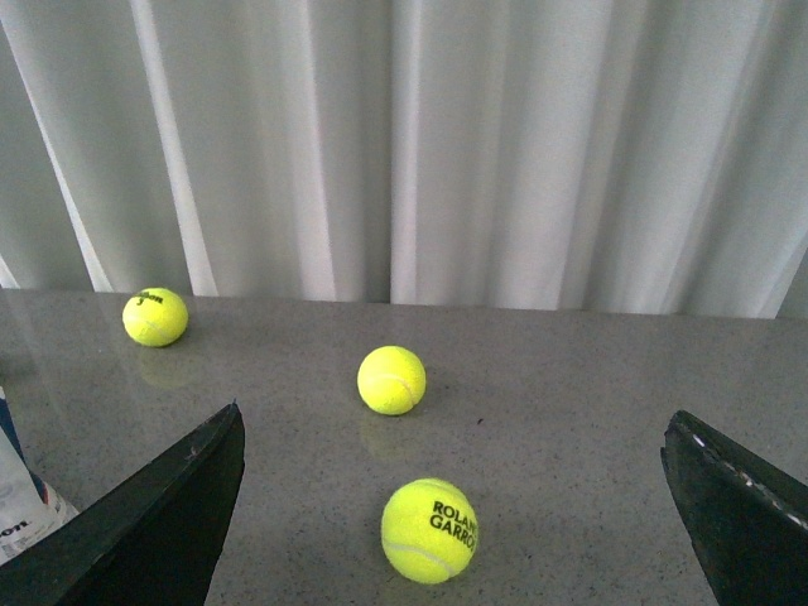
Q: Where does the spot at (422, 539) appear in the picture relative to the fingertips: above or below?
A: Below.
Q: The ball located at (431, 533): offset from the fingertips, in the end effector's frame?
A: 0.9 cm to the right / 22.1 cm down / 13.4 cm forward.
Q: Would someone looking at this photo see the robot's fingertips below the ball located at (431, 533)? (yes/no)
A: No.
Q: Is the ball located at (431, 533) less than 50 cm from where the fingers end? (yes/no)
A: Yes.
